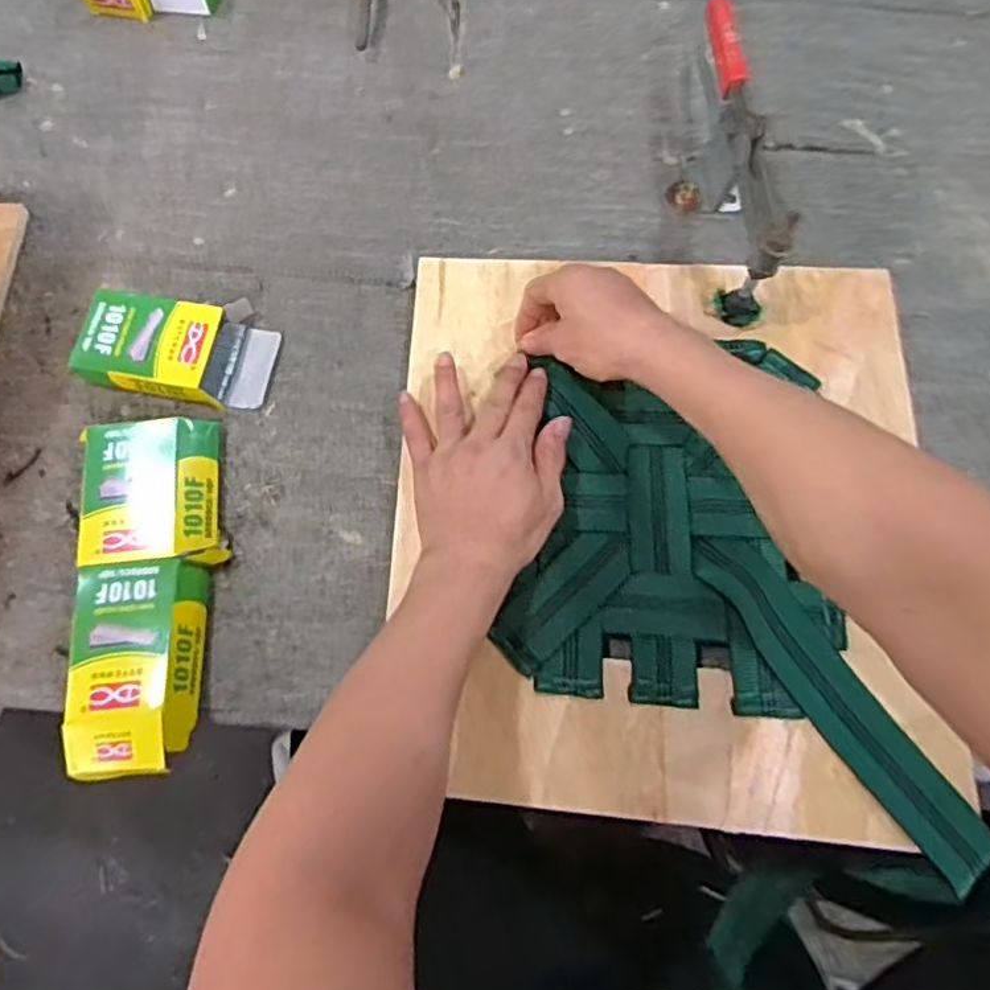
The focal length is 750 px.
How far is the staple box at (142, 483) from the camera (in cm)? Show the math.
Edges: (79, 492), (222, 492)
Physical span ≈ 11.1 cm
Apparent span = 222 - 79 = 143 px
Depth = focal length · physical span / apparent span = 750 · 11.1 / 143 = 58.2 cm
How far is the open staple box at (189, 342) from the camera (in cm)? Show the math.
Edges: (79, 331), (274, 369)
Physical span ≈ 16.6 cm
Apparent span = √((274 - 79)² + (369 - 331)²) = 199 px
Depth = focal length · physical span / apparent span = 750 · 16.6 / 199 = 62.6 cm
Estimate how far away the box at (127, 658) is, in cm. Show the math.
Edges: (146, 565), (124, 778)
Physical span ≈ 15.2 cm
Apparent span = √((146 - 124)² + (778 - 565)²) = 214 px
Depth = focal length · physical span / apparent span = 750 · 15.2 / 214 = 53.3 cm
